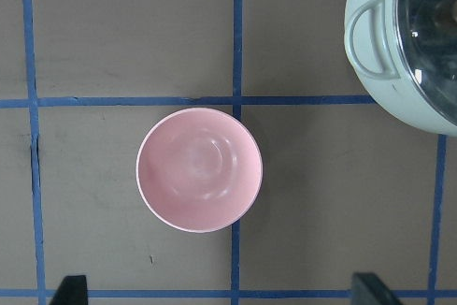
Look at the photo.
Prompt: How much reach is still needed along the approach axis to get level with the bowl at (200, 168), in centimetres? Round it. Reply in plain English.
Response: Counting only the direction the gripper points, the bowl at (200, 168) is ahead of the jaw tips by 35 centimetres.

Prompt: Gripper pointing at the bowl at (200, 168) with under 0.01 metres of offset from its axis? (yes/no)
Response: No

